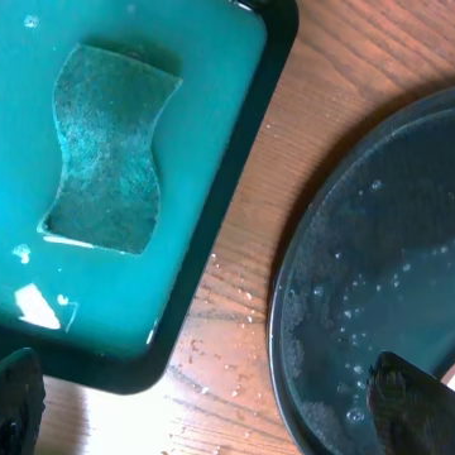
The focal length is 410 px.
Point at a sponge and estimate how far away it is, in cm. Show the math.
Position in the image: (109, 145)
Edge pixels: (90, 246), (123, 53)
Size in pixels = sqrt((123 - 90)^2 + (246 - 53)^2) = 196 px
True size ≈ 11.9 cm
Depth = focal length * true size / size in pixels = 410 * 11.9 / 196 = 24.9 cm
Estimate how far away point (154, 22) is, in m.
0.261
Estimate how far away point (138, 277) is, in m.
0.287
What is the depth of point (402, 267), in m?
0.323
